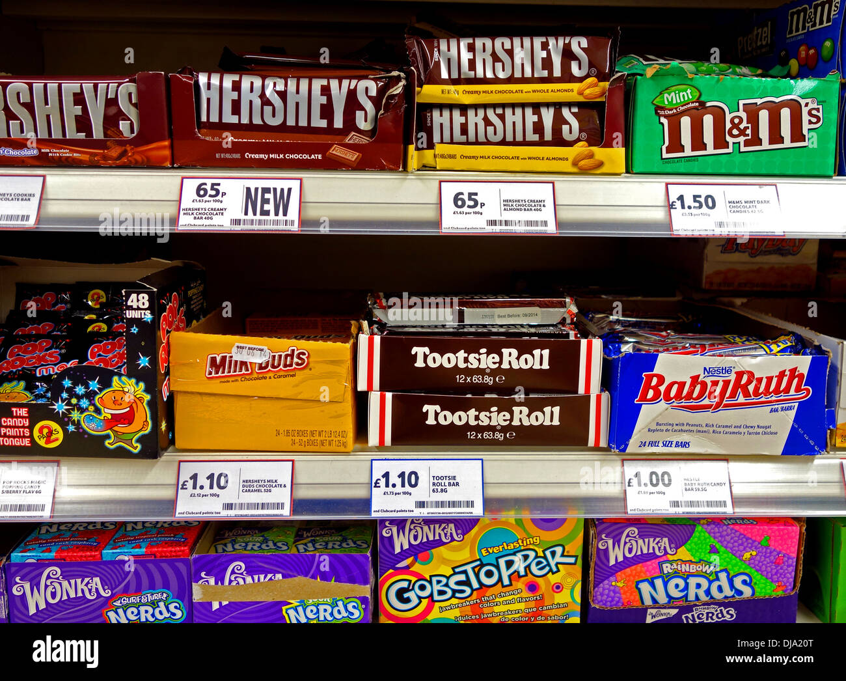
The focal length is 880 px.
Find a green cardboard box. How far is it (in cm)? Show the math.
Location: (731, 122)
Opposite edges: (629, 116), (836, 129)
Apparent size = sqrt((836 - 629)^2 + (129 - 116)^2) = 207 px
Actual size: about 14.5 cm
Depth = focal length * actual size / apparent size = 880 * 14.5 / 207 = 61.6 cm
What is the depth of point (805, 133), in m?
0.616
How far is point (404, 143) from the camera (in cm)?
61.1
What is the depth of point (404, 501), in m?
0.621
